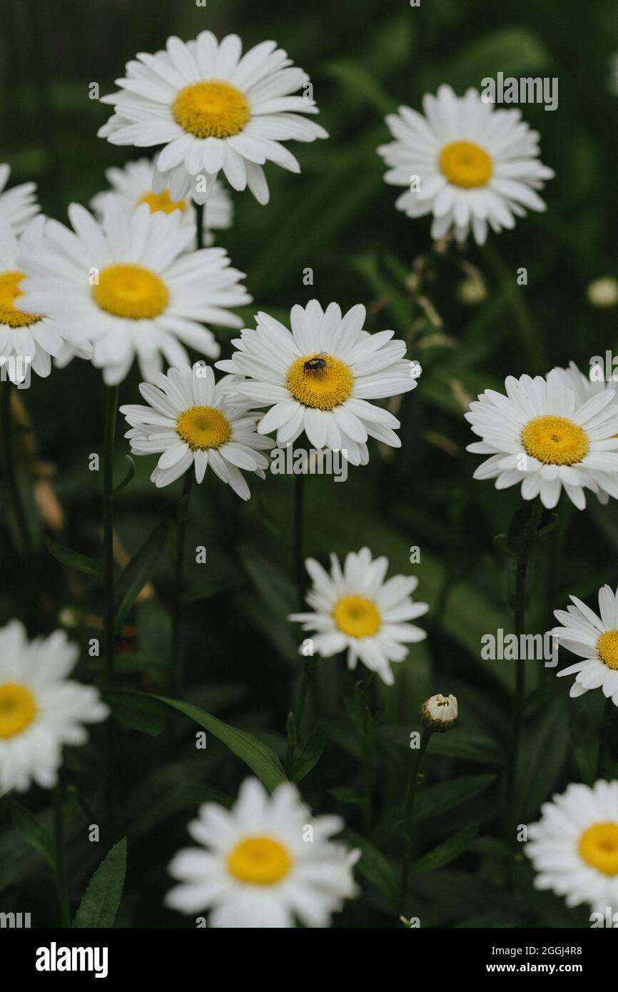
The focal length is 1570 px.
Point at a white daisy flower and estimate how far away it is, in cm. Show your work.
Pixel: (133, 287)
Opposite edges: (26, 259), (240, 320)
Apparent span = √((240 − 26)² + (320 − 259)²) = 223 px
True span ≈ 6.7 cm
Depth = focal length × true span ÷ apparent span = 1570 × 6.7 ÷ 223 = 47.2 cm
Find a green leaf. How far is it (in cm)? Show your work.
Pixel: (236, 743)
Opposite edges: (158, 696), (287, 780)
Apparent span = √((287 − 158)² + (780 − 696)²) = 154 px
True span ≈ 5.1 cm
Depth = focal length × true span ÷ apparent span = 1570 × 5.1 ÷ 154 = 52.0 cm
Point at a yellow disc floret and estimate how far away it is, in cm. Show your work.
Pixel: (130, 292)
Opposite edges: (96, 284), (167, 300)
Apparent span = √((167 − 96)² + (300 − 284)²) = 73 px
True span ≈ 2.1 cm
Depth = focal length × true span ÷ apparent span = 1570 × 2.1 ÷ 73 = 45.2 cm
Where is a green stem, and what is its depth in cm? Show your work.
Pixel: (61, 858)
Opposite edges: (58, 782), (65, 926)
Apparent span = √((65 − 58)² + (926 − 782)²) = 144 px
True span ≈ 4.6 cm
Depth = focal length × true span ÷ apparent span = 1570 × 4.6 ÷ 144 = 50.2 cm
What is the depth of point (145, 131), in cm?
55.7
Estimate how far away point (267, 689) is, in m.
0.70
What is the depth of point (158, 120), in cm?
56.8
